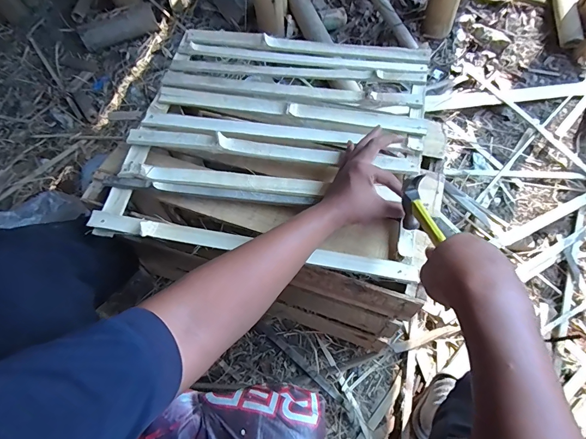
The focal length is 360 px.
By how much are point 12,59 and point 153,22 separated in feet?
1.65

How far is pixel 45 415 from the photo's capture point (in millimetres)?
233

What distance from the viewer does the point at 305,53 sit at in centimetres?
73.2

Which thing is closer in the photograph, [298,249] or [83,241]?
[298,249]

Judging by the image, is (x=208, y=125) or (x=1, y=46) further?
(x=1, y=46)

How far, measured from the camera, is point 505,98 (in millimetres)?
1097

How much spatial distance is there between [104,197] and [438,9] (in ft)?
3.72

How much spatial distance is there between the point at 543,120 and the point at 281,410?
109.0 cm

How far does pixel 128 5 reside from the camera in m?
1.20

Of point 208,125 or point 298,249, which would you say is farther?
point 208,125

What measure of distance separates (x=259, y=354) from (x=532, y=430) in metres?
0.66

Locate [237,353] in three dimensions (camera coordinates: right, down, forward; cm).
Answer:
(-12.8, 30.7, 81.4)

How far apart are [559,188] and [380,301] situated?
2.478 feet

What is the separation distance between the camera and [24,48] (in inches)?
48.76

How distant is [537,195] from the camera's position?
0.97 meters

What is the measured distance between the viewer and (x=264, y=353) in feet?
2.69

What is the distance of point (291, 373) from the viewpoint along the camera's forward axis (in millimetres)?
799

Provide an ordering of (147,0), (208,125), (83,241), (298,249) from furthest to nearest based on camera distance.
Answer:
(147,0) → (208,125) → (83,241) → (298,249)

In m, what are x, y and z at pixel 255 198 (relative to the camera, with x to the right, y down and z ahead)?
(-0.060, -0.034, 0.574)

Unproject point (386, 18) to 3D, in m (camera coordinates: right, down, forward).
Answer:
(0.305, -0.660, 1.173)

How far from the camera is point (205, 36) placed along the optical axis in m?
0.74

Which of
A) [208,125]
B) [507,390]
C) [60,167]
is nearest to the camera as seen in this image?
[507,390]

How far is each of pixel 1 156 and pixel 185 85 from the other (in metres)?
0.72
